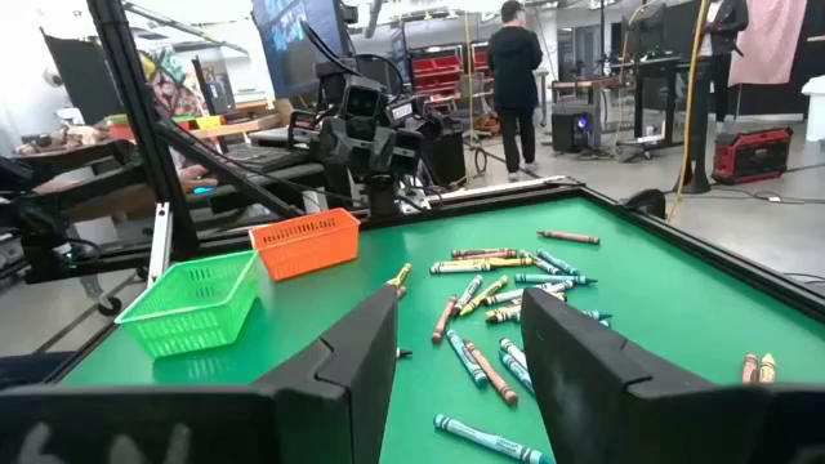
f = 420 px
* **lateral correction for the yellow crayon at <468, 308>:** right: 4 centimeters
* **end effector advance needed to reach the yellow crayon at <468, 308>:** 30 centimeters
